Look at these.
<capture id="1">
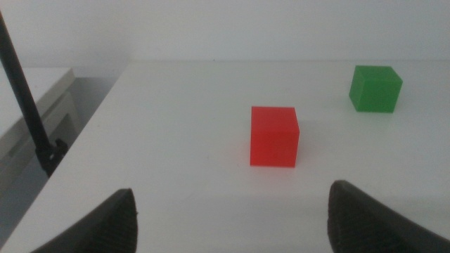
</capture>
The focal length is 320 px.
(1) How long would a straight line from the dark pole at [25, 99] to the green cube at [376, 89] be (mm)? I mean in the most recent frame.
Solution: distance from the dark pole at [25, 99] to the green cube at [376, 89] is roughly 491 mm
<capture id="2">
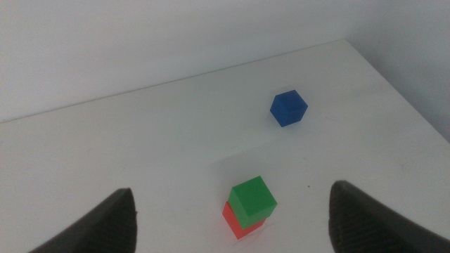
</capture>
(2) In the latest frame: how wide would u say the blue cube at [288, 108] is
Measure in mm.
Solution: To fit around the blue cube at [288, 108], the fingers should spread 70 mm.
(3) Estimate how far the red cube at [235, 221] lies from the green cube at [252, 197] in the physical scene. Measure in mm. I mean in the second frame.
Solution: The actual distance between the green cube at [252, 197] and the red cube at [235, 221] is close to 68 mm.
